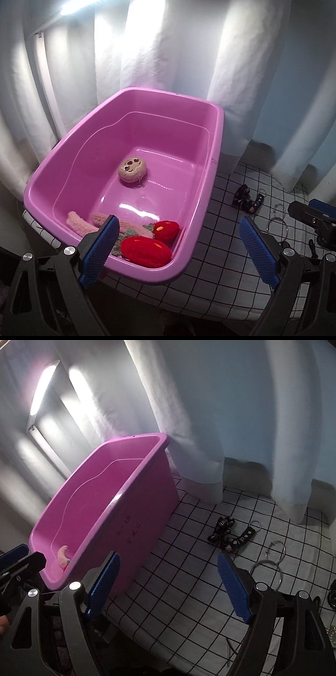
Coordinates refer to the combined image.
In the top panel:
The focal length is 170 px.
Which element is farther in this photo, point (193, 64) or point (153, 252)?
point (193, 64)

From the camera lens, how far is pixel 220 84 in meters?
0.302

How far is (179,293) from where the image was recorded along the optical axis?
0.841 feet

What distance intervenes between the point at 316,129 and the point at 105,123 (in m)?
0.478

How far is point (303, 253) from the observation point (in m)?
0.288

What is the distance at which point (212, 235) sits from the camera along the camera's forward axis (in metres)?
0.340

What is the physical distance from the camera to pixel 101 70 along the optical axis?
381 mm

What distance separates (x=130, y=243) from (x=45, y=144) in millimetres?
397

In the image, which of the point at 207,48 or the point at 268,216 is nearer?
the point at 207,48

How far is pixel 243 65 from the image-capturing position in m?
0.242

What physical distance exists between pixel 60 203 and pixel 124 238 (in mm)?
144

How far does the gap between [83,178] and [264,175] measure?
0.497 metres

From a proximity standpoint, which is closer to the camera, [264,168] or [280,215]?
[280,215]

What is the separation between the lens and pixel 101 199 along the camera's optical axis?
1.235 feet

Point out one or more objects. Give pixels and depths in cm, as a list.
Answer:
- black strap keychain [247,199]: 37.9 cm
- pink plastic tub [214,143]: 25.0 cm

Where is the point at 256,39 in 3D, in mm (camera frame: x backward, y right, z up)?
(-190, 146, 225)

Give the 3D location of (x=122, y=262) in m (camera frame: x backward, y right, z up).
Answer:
(-0.137, -0.045, -0.090)

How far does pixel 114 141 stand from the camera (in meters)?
0.394
